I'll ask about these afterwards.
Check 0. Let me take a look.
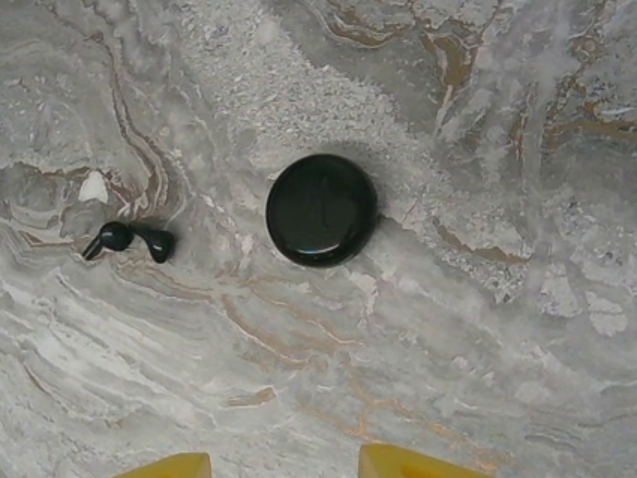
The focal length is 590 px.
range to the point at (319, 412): 25.1 centimetres
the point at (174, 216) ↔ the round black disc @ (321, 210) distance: 9.0 centimetres
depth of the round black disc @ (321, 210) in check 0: 24.5 centimetres
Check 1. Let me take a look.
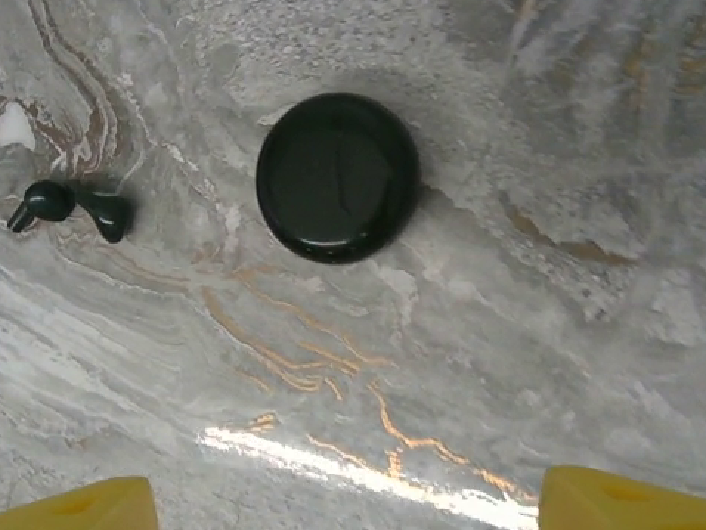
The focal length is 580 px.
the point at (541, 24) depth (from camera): 15.8 centimetres
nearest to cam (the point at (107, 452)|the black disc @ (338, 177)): The black disc @ (338, 177)
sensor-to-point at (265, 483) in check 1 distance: 19.8 centimetres
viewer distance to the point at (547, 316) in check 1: 16.3 centimetres
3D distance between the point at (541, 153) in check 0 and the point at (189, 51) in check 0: 18.3 centimetres
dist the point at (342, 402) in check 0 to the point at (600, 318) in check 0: 10.5 centimetres
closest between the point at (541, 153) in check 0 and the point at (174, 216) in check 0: The point at (541, 153) in check 0
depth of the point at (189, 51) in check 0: 30.7 centimetres
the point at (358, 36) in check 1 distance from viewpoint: 17.6 centimetres
